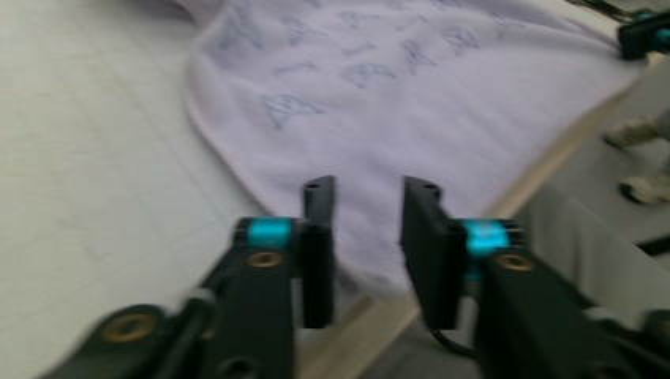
Distance (the surface at x=32, y=296, the surface at x=372, y=120):
153 millimeters
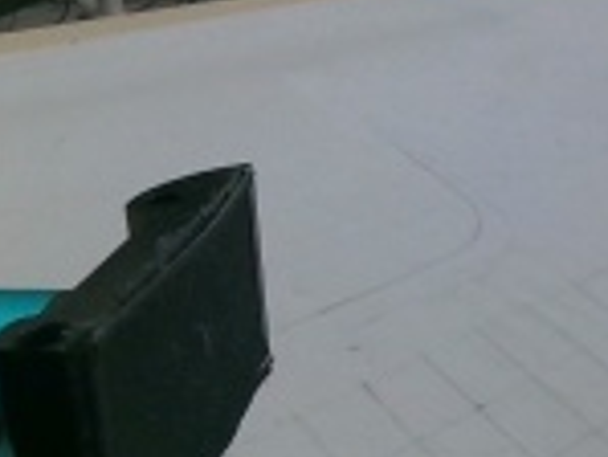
Distance (the surface at x=463, y=38, the surface at x=124, y=336):
393 millimeters
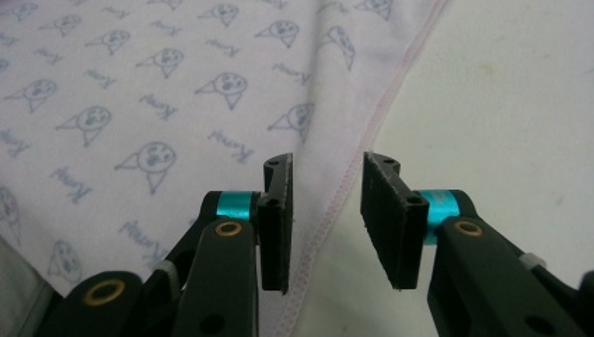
Distance (the surface at x=528, y=190, the surface at x=433, y=204):
85 millimeters
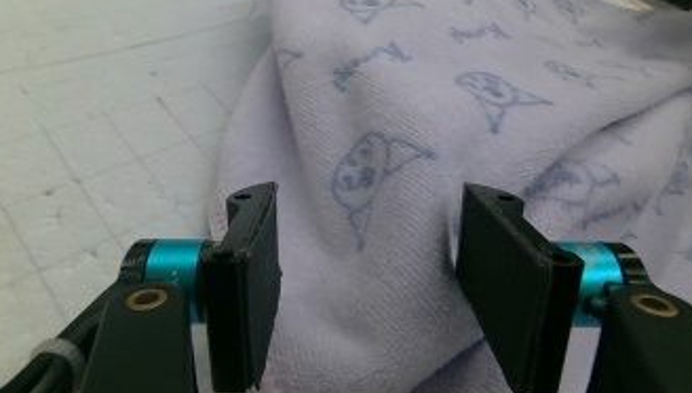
Distance (the surface at x=564, y=123, the surface at x=366, y=62):
63 millimeters
